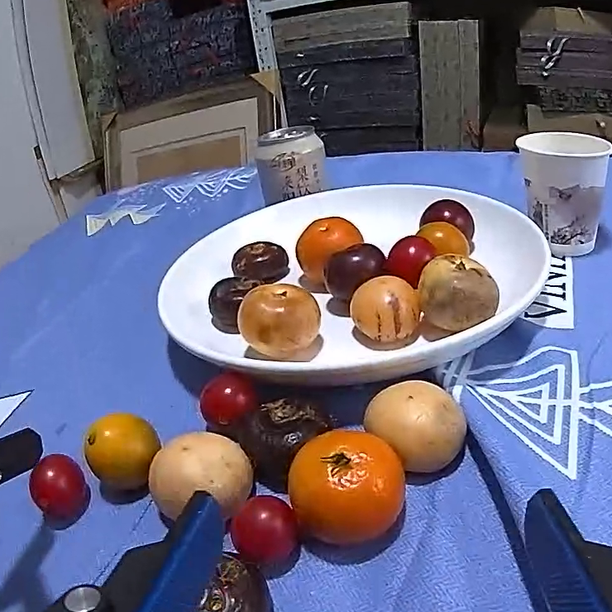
Would a gripper moving from the paper cup to the small orange fruit seen at (347, 479) need to go rightward in the frame? Answer: no
From the camera's view, is the claim 'the dark brown chestnut-like fruit seen at (218, 303) is not left of the dark chestnut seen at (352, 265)' mistaken? Answer: yes
If the photo is rotated 180 degrees, on which side of the paper cup does the dark chestnut appear, left or right? Answer: right
Which side of the small orange fruit seen at (347, 479) is the inner side, facing the dark brown chestnut-like fruit seen at (218, 303), in the image, right or left? Answer: left
If depth keying removed only the more distant of the paper cup and the small orange fruit seen at (347, 479), would the small orange fruit seen at (347, 479) stay in the picture? Answer: yes
